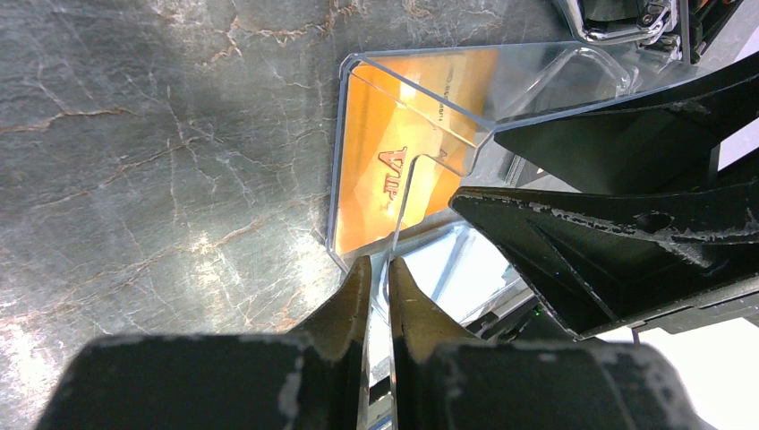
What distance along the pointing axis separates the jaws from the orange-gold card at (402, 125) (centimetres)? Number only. 5.2
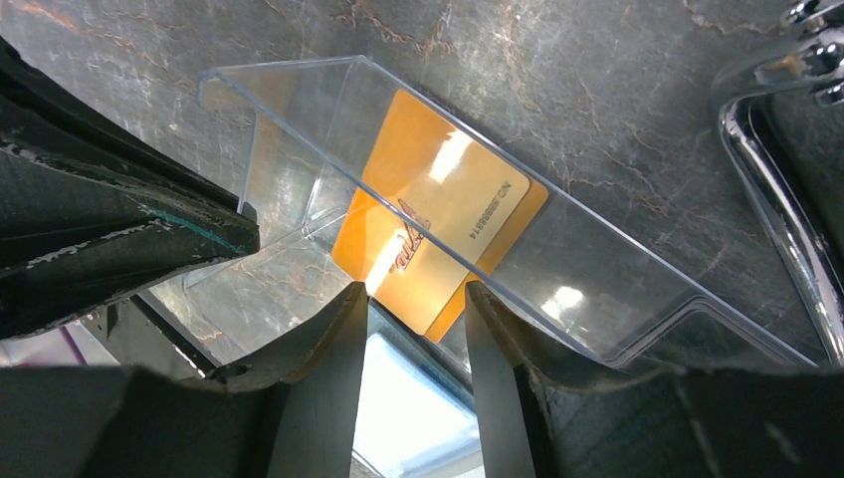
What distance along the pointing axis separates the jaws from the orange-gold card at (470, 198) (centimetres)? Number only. 2.6
